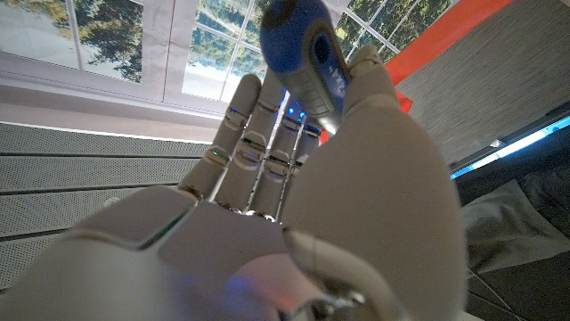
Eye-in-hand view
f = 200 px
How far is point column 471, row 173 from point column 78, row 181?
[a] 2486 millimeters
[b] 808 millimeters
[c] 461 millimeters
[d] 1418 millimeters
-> [a] 2486 millimeters
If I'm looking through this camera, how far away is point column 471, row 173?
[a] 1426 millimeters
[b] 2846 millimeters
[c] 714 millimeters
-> [a] 1426 millimeters
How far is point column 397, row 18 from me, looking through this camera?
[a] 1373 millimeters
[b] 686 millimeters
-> [b] 686 millimeters
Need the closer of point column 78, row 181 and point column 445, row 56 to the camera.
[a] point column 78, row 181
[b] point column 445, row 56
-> [a] point column 78, row 181
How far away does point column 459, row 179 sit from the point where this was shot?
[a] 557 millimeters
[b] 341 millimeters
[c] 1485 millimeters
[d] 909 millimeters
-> [c] 1485 millimeters
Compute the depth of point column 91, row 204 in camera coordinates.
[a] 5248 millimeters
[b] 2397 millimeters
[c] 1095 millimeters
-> [c] 1095 millimeters
